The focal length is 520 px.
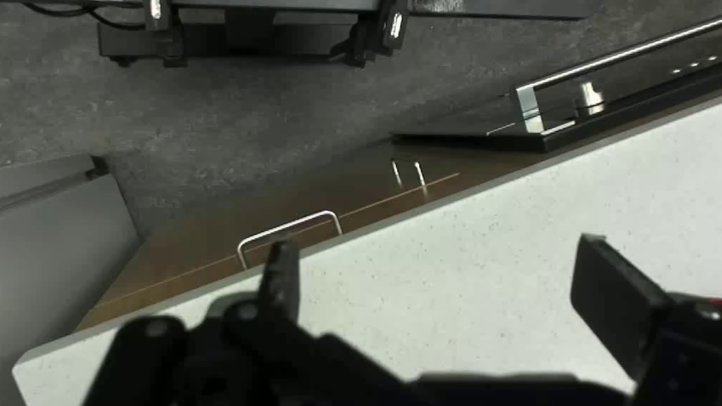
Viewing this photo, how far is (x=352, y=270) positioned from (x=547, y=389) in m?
0.340

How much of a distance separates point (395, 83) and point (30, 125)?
0.900 m

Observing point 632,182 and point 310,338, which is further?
point 632,182

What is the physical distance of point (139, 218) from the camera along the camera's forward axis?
1.273 m

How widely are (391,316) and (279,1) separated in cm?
27.9

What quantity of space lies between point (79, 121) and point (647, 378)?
1.354 m

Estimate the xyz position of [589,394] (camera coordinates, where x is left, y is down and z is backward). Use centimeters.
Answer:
(-4.0, 3.4, -9.5)

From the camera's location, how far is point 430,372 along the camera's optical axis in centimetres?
45.9

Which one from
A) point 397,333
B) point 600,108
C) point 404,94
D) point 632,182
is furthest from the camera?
point 404,94

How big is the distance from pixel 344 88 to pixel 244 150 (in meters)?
0.304

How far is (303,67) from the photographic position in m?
1.314

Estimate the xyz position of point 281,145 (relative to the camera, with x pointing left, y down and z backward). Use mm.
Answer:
(207, -148, -1334)

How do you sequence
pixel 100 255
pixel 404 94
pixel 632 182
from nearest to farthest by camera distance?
pixel 632 182
pixel 100 255
pixel 404 94

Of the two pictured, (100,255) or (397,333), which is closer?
(397,333)

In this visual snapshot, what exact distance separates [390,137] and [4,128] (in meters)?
0.919

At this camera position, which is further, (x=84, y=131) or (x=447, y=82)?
(x=447, y=82)

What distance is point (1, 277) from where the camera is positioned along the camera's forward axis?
59.1 centimetres

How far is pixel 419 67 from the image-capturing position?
54.41 inches

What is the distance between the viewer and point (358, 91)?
1.355 metres

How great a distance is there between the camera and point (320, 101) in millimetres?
1338

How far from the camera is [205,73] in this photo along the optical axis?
1.262 metres

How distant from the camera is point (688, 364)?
0.308ft

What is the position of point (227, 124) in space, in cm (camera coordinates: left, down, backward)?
(33.6, -19.8, -129.4)
